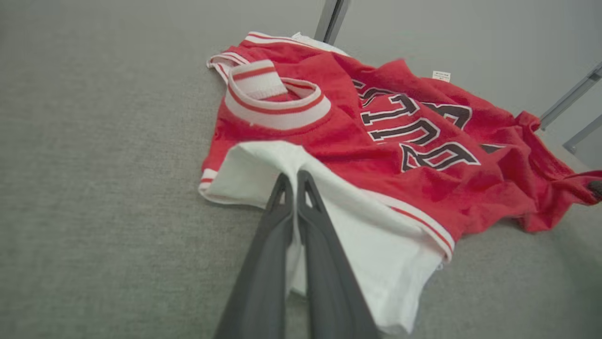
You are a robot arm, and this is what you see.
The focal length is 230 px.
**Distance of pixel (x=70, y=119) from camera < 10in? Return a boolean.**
true

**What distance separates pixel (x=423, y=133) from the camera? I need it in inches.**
8.3in

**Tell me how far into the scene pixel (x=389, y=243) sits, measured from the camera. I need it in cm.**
12.5cm

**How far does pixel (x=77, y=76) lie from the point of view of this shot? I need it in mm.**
166mm

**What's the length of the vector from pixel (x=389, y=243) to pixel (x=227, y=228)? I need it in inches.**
3.5in

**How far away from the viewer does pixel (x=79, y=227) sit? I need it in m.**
0.107m

